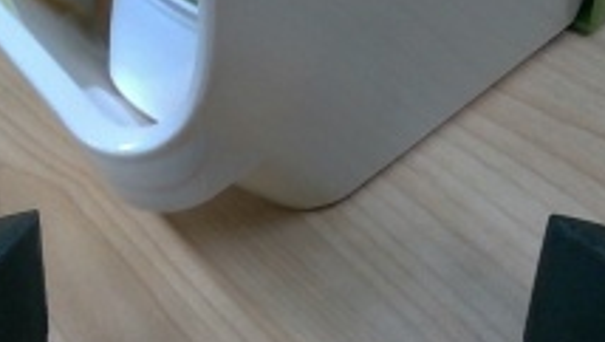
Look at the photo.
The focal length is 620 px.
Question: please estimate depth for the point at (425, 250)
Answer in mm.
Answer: 151 millimetres

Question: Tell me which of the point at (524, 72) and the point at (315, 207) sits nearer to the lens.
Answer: the point at (315, 207)

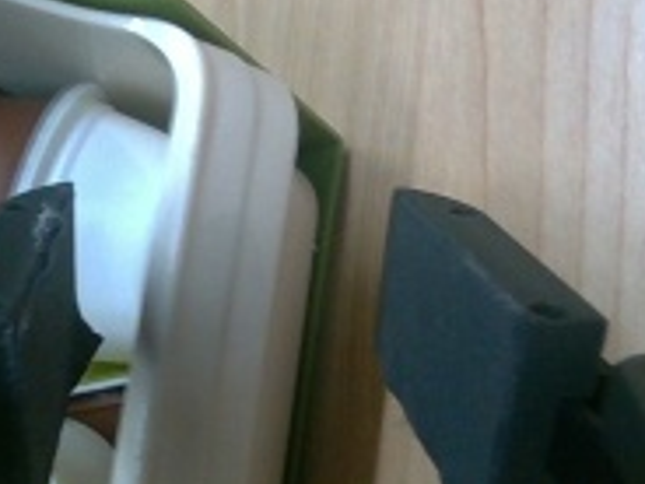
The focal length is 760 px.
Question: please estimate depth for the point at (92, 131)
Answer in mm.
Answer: 116 millimetres

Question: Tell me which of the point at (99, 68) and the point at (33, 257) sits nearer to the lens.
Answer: the point at (33, 257)

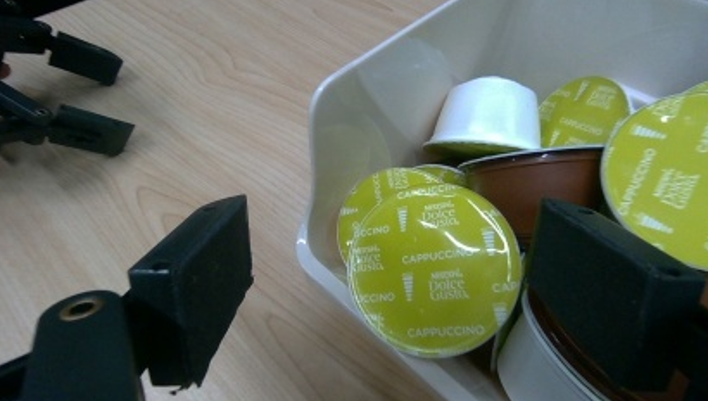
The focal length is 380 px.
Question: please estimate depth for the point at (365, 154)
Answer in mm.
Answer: 147 millimetres

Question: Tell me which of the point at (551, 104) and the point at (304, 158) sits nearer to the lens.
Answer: the point at (551, 104)

